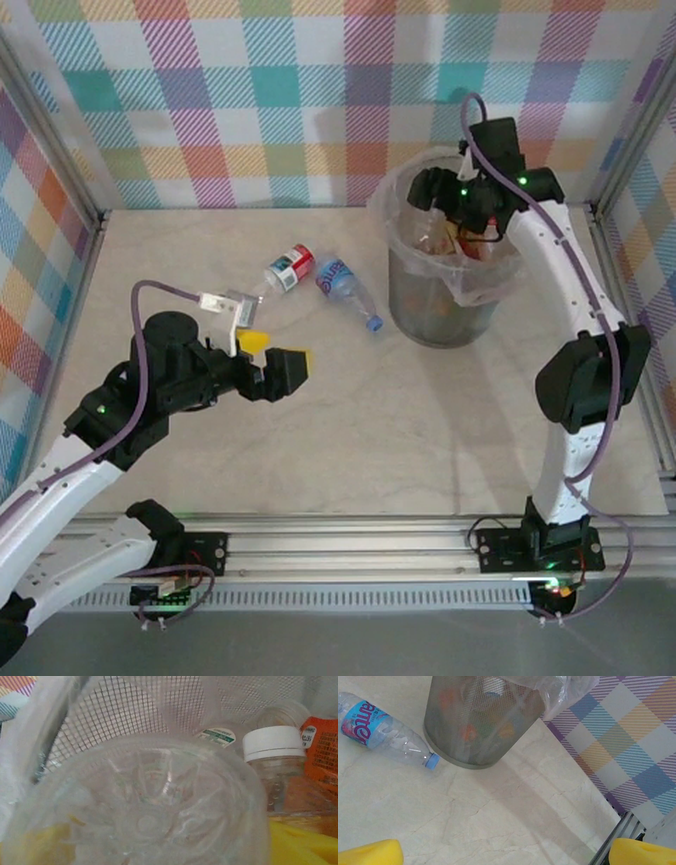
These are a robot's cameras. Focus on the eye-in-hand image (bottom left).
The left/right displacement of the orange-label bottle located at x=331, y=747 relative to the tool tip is 0.099 m to the right.
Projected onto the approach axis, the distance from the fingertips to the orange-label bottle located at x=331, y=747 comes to 0.056 m.
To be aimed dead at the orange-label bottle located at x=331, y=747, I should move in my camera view up.
